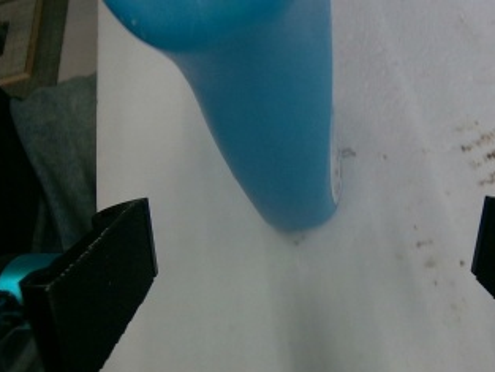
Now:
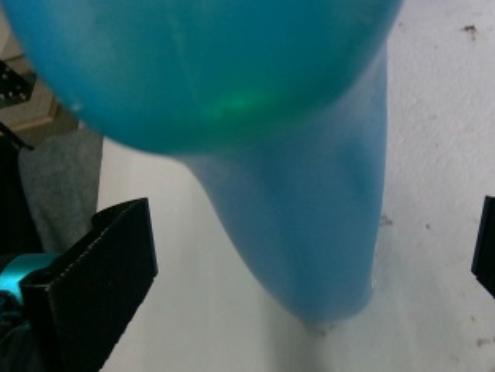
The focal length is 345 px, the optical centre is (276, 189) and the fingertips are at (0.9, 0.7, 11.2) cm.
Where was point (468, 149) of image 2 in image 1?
[423, 92]
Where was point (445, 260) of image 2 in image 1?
[397, 183]
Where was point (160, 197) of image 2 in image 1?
[155, 138]
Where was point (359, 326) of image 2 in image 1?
[325, 236]
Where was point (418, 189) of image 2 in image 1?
[378, 126]
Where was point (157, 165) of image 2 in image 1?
[151, 108]
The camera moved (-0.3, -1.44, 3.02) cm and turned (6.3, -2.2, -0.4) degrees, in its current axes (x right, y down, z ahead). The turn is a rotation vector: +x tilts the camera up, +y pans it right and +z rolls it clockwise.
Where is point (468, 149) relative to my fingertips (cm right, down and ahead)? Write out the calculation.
Match in image 1: (423, 92)
Lens distortion: small
Without the rotation = (423, 92) rotated by (-6.3, 2.2, 0.4) degrees = (436, 132)
Parallax in x = 436 - 468 = -32 px
Pixels from centre = 436 - 276 = 160 px
Depth = (focal length * move right - pixels from centre * move ahead) / parallax = (345 * (-0.3) - 160 * 3.02) / (-32) = (-103.5 - 483.2) / (-32) = -586.7 / (-32) = 18.3 cm
Right of the camera = (x - centre x) * depth / focal length = (468 - 276) * 18.3 / 345 = 10.2 cm
Down from the camera = (y - centre y) * depth / focal length = (149 - 189) * 18.3 / 345 = -2.1 cm
Offset = (right, down, depth) - fingertips = (10.2, -2.1, 18.3) - (0.9, 0.7, 11.2) = (9.3, -2.8, 7.1) cm
If I closed now, would that point be between the fingertips? no
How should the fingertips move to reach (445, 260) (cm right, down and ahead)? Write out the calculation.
Match in image 1: (397, 183)
Lens distortion: small
Without the rotation = (397, 183) rotated by (-6.3, 2.2, 0.4) degrees = (413, 222)
Parallax in y = 222 - 260 = -38 px
Pixels from centre = 222 - 189 = 33 px
Depth = (focal length * move down - pixels from centre * move ahead) / parallax = (345 * (-1.44) - 33 * 3.02) / (-38) = (-496.8 - 99.66) / (-38) = -596.46 / (-38) = 15.7 cm
Right of the camera = (x - centre x) * depth / focal length = (445 - 276) * 15.7 / 345 = 7.7 cm
Down from the camera = (y - centre y) * depth / focal length = (260 - 189) * 15.7 / 345 = 3.2 cm
Offset = (right, down, depth) - fingertips = (7.7, 3.2, 15.7) - (0.9, 0.7, 11.2) = (6.8, 2.5, 4.5) cm
If I closed now, would that point be between the fingertips? no
